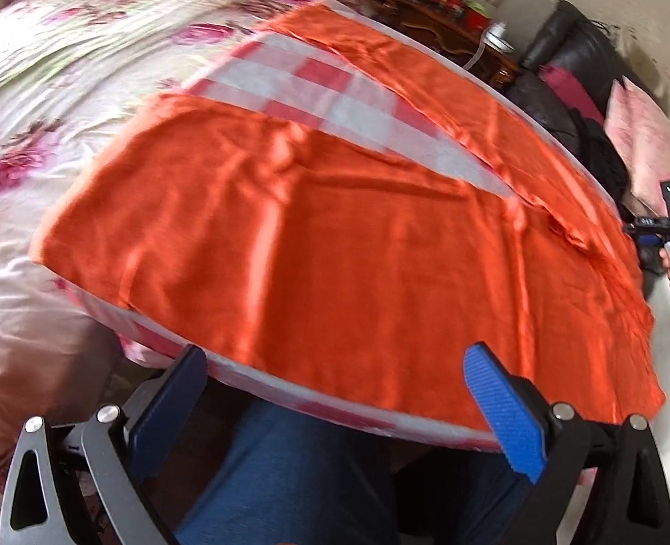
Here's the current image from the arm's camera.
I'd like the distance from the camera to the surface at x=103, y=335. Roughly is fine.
Somewhere near 26 cm.
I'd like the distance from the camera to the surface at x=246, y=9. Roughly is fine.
Somewhere near 57 cm.
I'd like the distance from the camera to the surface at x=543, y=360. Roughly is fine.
Somewhere near 22 cm.
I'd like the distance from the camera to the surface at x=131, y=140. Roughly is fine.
Somewhere near 18 cm.
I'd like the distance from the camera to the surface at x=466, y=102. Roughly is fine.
Somewhere near 38 cm.
